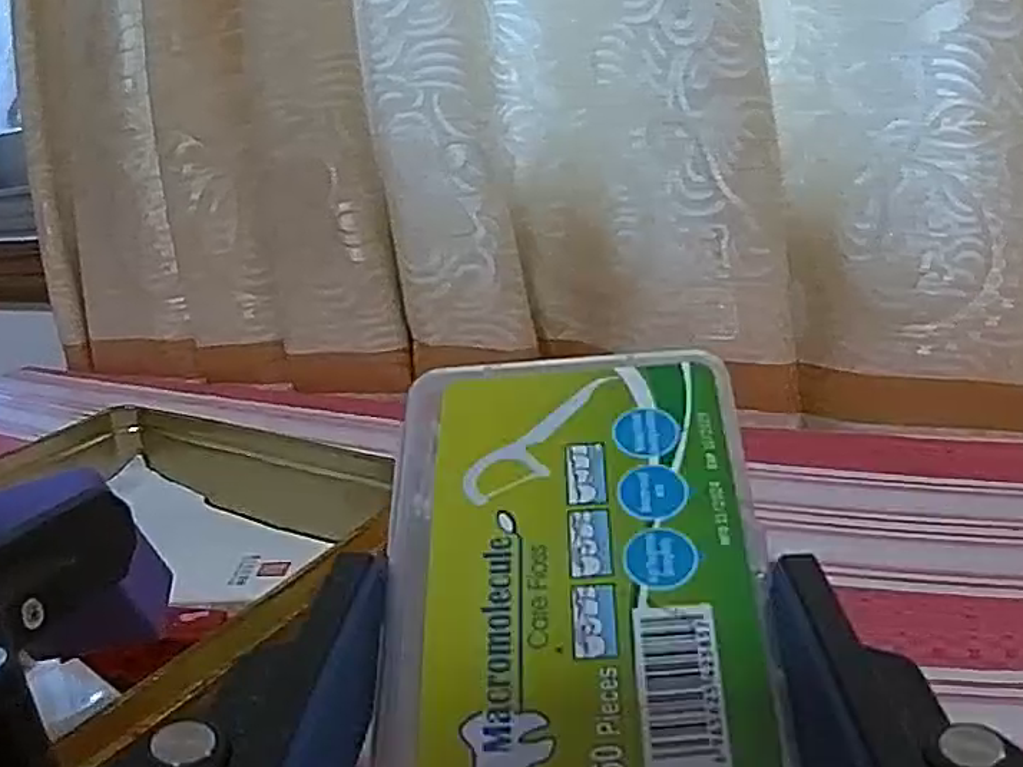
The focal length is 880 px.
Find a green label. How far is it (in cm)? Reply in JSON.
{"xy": [596, 655], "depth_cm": 10.3}
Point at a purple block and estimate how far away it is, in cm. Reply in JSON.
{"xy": [118, 615], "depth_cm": 15.3}
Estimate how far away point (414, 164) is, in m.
0.52
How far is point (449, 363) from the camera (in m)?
0.56
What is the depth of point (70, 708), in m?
0.22
